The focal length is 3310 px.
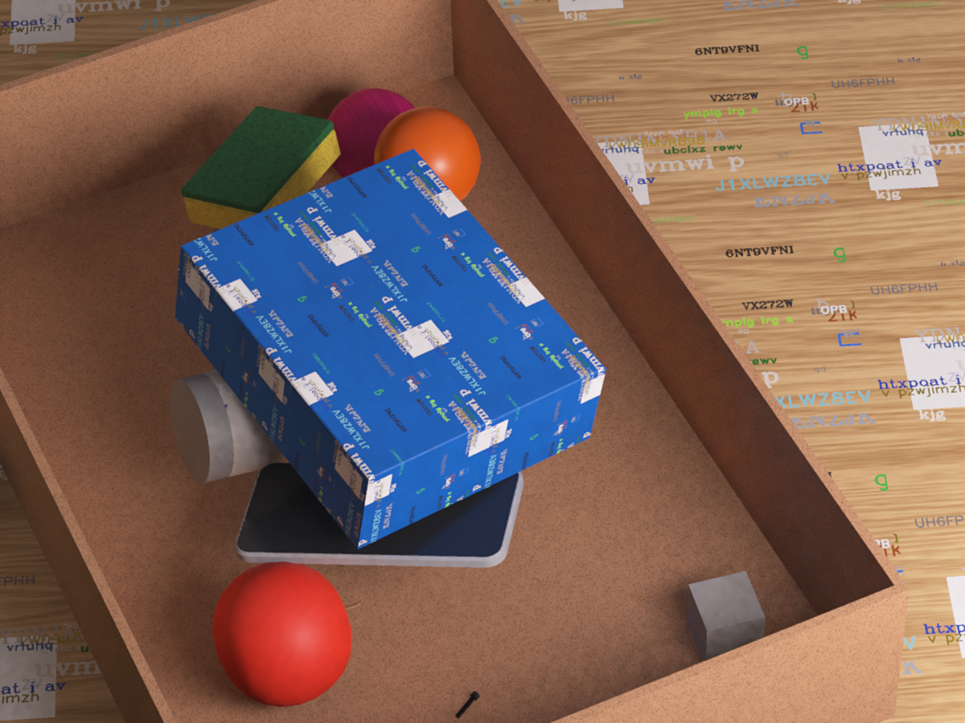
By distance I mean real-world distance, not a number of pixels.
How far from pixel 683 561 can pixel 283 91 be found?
1.477 feet

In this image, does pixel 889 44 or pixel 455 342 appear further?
pixel 889 44

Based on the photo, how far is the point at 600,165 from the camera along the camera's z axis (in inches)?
80.08

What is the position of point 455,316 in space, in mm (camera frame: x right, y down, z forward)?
(-15, -26, 1895)

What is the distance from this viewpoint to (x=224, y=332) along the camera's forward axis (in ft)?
6.23

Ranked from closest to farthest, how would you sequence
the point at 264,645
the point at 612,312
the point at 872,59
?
the point at 264,645
the point at 612,312
the point at 872,59

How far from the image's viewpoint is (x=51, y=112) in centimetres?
211.8

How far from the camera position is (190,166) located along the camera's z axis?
86.76 inches

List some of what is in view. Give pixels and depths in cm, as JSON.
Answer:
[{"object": "bolt", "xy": [469, 702], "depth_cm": 190.5}, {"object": "block", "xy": [724, 614], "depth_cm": 190.3}]

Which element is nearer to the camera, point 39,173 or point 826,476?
point 826,476

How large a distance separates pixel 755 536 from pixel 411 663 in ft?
0.74

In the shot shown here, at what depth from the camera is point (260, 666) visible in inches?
73.12

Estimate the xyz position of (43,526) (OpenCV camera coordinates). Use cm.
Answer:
(-25.9, 9.8, 195.3)

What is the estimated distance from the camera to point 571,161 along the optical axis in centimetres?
208.3

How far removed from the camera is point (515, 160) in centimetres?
219.3

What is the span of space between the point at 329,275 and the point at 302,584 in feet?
0.59

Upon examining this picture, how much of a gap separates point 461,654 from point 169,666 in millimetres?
171

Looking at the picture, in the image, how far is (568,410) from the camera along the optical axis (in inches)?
74.59
